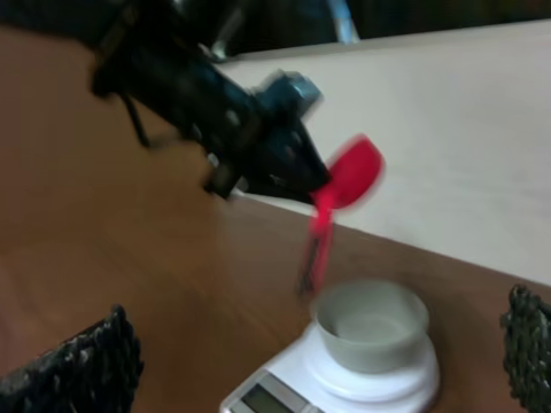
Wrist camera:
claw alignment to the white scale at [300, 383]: left: 0.5 inches; down: 10.1 inches
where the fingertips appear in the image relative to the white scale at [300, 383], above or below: above
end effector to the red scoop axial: 7.6 inches
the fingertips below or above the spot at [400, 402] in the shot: above
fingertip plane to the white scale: 7.9 inches
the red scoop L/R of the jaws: right
